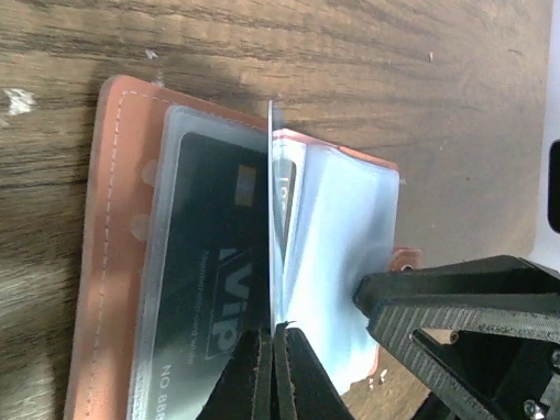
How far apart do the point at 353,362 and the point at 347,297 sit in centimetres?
3.3

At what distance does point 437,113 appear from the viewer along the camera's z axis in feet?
0.862

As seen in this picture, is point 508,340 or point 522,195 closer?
point 508,340

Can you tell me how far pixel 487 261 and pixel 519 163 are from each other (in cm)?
34.2

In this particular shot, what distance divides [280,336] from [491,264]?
0.142m

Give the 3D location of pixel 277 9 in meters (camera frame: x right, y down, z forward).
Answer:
(-0.001, -0.066, 0.139)

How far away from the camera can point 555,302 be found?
0.505ft

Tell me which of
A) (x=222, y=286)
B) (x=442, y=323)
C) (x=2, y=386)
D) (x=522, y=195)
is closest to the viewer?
(x=2, y=386)

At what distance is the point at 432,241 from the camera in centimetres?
28.0

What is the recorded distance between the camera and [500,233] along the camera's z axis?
0.435m

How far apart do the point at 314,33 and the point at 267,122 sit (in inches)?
1.82

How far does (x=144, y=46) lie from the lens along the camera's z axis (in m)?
0.102

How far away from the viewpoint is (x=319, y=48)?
16.0 cm

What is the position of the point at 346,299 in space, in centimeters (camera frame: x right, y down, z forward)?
(2.7, 3.7, 17.9)

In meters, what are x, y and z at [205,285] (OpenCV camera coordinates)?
(-0.020, 0.020, 0.115)

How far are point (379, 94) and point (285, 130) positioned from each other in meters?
0.078

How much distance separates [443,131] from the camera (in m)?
0.277

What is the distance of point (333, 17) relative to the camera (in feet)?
0.541

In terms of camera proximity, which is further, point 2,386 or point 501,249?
point 501,249

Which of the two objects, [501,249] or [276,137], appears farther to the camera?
[501,249]

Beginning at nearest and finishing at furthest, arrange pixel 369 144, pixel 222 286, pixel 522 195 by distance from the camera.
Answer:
pixel 222 286 → pixel 369 144 → pixel 522 195

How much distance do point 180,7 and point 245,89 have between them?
3.1 centimetres

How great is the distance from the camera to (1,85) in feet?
0.259
